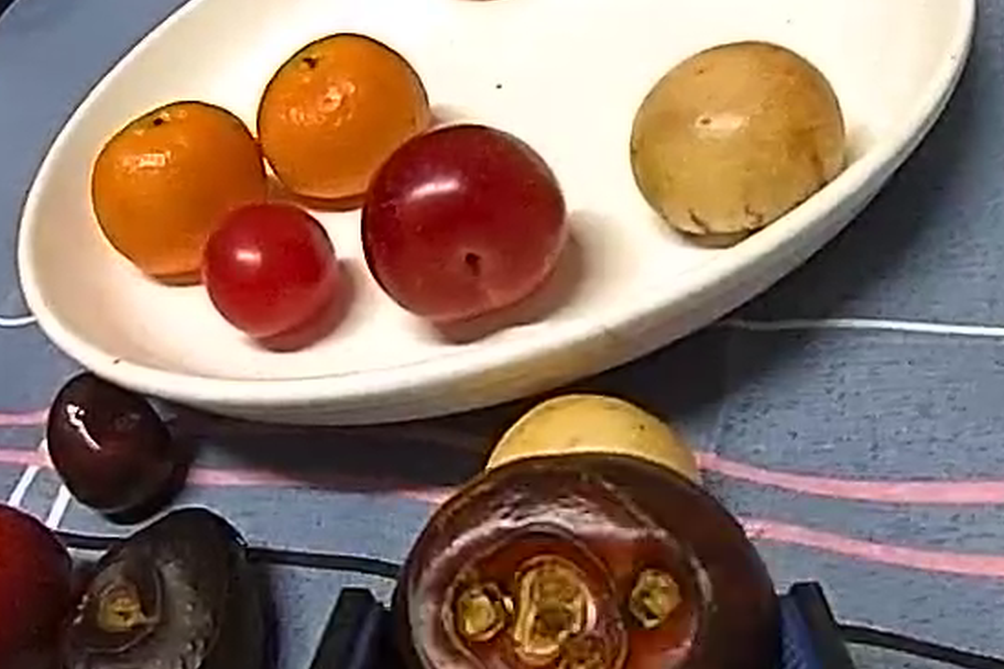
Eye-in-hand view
Suppose the arm on whichever side of the frame is closer handles the orange located at x=343, y=98. Is that the left-side arm?
=> yes
If you rotated this photo by 180 degrees, would the orange located at x=343, y=98 be the lower of the two, compared with the red fruit located at x=466, y=206?
=> yes
If you stood in front of the camera looking at it, would the orange located at x=343, y=98 be on your left?
=> no
Sorting the orange located at x=343, y=98 and the red fruit located at x=466, y=206 by pixel row counted from the top, smallest first, which ends up first in the list: the red fruit located at x=466, y=206 or the orange located at x=343, y=98?
=> the orange
If a vertical crop line were drawn between the tan round fruit located at x=741, y=131 and the red fruit located at x=466, y=206, which side, right or left, should you keep to retain the tan round fruit located at x=741, y=131?
=> right
